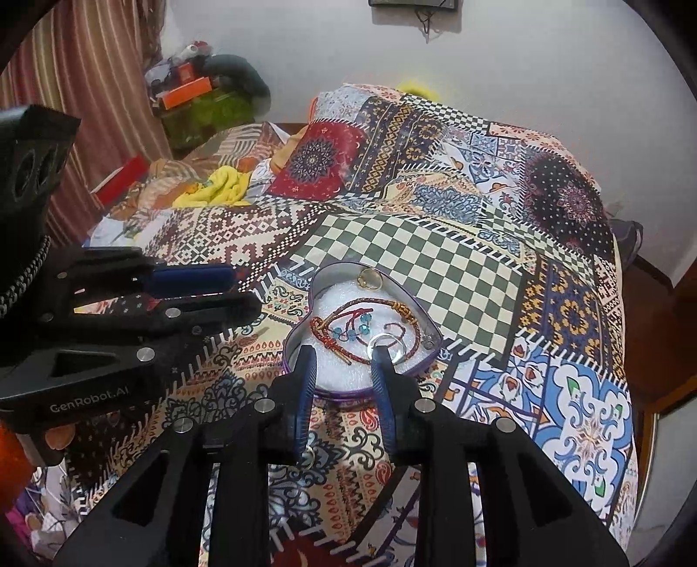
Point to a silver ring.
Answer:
(387,345)

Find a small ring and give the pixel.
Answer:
(307, 458)

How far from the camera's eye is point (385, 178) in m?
0.472

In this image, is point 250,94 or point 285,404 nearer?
point 285,404

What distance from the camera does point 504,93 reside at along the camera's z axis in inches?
31.54

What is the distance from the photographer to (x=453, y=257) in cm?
23.4

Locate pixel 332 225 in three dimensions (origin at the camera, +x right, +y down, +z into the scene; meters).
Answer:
(-0.008, -0.062, 0.262)

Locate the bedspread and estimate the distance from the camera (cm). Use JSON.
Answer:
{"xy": [436, 262], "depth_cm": 23.3}

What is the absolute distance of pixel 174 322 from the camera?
3.98 inches

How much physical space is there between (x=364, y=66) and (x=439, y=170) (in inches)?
42.01

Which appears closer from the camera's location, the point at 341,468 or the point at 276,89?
the point at 341,468

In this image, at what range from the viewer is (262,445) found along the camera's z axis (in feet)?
0.209

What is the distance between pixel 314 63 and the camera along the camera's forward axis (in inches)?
41.87

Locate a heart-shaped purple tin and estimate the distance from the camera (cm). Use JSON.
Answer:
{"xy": [434, 345], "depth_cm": 16.0}

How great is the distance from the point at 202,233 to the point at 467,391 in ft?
0.998

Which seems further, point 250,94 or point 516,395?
point 250,94

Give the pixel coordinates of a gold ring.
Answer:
[370, 278]

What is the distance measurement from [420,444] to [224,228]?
28.8cm

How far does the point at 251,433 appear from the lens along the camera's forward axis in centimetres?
6.5

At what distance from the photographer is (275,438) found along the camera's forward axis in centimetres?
6.8

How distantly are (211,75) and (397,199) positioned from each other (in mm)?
1421

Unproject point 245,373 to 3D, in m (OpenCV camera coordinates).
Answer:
(-0.067, 0.060, 0.175)
